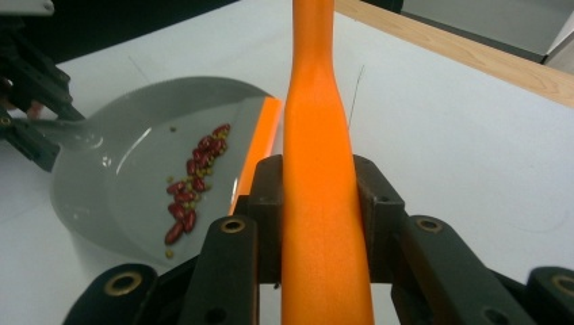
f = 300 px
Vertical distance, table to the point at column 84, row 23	3.4 cm
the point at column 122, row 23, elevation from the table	2.1 cm
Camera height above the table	20.0 cm
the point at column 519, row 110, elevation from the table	0.0 cm
